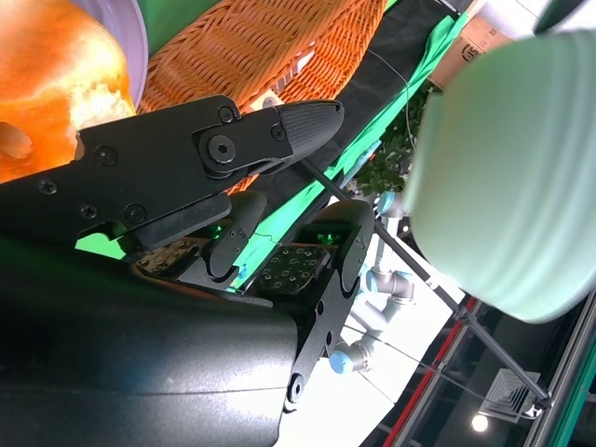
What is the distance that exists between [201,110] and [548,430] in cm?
224.4

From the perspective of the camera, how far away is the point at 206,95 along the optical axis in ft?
0.79

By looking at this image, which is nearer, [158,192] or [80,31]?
[158,192]

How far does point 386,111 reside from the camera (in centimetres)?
96.1

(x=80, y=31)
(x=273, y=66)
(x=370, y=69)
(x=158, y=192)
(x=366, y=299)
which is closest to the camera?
(x=158, y=192)

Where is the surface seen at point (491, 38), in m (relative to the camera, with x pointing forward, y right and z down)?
(1.575, 0.821, -0.810)

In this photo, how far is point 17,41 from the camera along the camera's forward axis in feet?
0.40

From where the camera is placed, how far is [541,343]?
6.758 feet

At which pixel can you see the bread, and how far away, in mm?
(47, 75), 127 mm

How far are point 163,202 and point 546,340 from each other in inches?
99.19

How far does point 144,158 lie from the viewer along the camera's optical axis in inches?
2.84

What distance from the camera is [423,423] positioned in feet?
8.00

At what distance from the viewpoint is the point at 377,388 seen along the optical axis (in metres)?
1.46

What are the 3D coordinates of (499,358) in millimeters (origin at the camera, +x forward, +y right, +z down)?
(827, 450, 314)

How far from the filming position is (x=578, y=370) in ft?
5.75

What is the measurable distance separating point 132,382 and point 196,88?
0.758 feet

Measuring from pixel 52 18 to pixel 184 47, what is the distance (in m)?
0.14

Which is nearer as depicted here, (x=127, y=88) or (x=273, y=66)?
(x=127, y=88)
